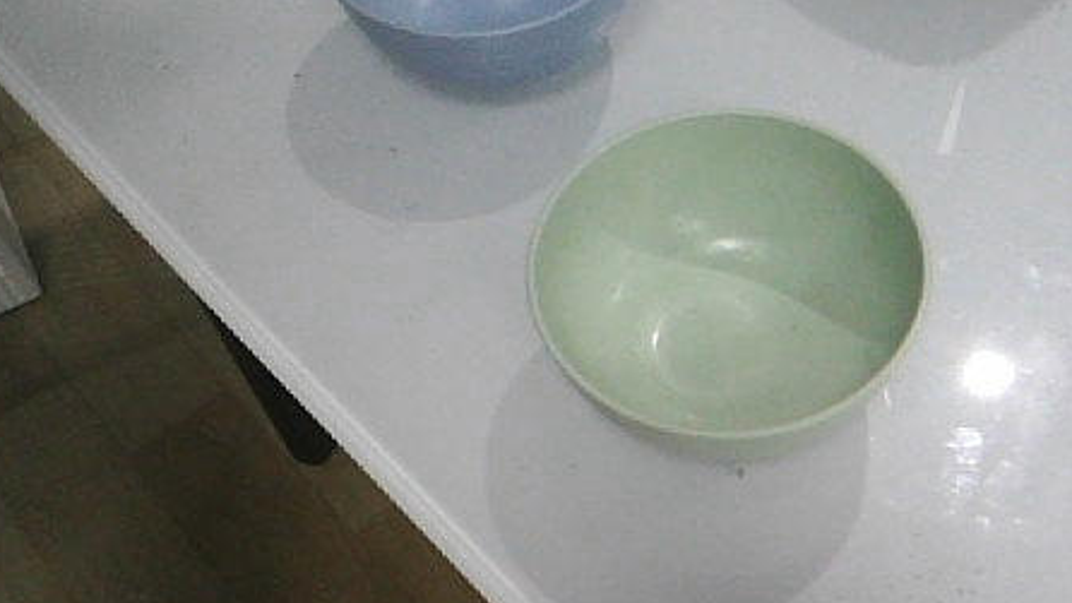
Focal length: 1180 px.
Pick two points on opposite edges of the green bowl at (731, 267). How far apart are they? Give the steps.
Real size ≈ 12.7 cm
Edges: (575, 176), (879, 378)
Apparent size = sqrt((879 - 575)^2 + (378 - 176)^2) = 365 px
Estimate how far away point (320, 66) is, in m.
0.52
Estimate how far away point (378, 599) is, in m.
1.23
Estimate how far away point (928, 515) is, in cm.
40.8
